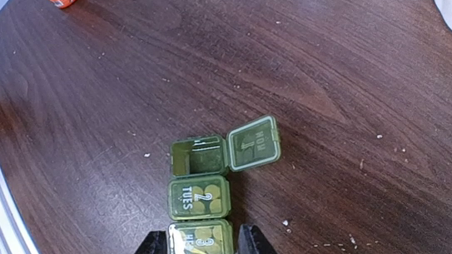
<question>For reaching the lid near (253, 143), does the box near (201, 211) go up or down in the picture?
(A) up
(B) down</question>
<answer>A</answer>
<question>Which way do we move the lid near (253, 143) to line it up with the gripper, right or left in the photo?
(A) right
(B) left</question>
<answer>B</answer>
